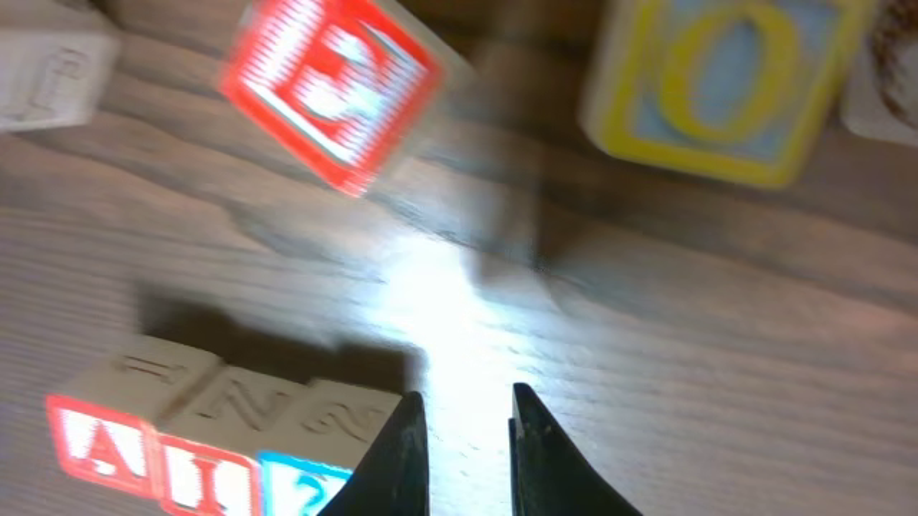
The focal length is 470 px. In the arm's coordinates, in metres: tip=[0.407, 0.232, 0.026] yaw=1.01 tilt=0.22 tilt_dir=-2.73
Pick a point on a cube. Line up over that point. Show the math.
Cube: at (59, 36)
Where the gripper would land: (476, 347)
Error right in the image ≈ -0.088 m
Error up in the image ≈ 0.077 m
Image right, in the arm's axes = (cos(yaw), sin(yaw)) = (cos(1.01), sin(1.01)) = (0.532, 0.847)
Image up, in the arm's axes = (-sin(yaw), cos(yaw)) = (-0.847, 0.532)
Move = error right × image right + error up × image up = -0.088 × (0.532, 0.847) + 0.077 × (-0.847, 0.532) = (-0.112, -0.034) m
New position = tip + move = (0.407, 0.232) + (-0.112, -0.034) = (0.295, 0.198) m
Length of the move = √((-0.112)² + (-0.034)²) = 0.117 m
Lined up already (within 0.02 m)? 0.117 ≥ 0.02, so no
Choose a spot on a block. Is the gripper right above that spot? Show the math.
Block: at (106, 409)
Where the gripper would land: (476, 347)
Error right in the image ≈ -0.093 m
Error up in the image ≈ -0.012 m
Image right, in the arm's axes = (cos(yaw), sin(yaw)) = (cos(1.01), sin(1.01)) = (0.532, 0.847)
Image up, in the arm's axes = (-sin(yaw), cos(yaw)) = (-0.847, 0.532)
Move = error right × image right + error up × image up = -0.093 × (0.532, 0.847) + (-0.012) × (-0.847, 0.532) = (-0.039, -0.085) m
New position = tip + move = (0.407, 0.232) + (-0.039, -0.085) = (0.368, 0.147) m
Length of the move = √((-0.039)² + (-0.085)²) = 0.094 m
Lined up (within 0.02 m)? 0.094 ≥ 0.02, so no
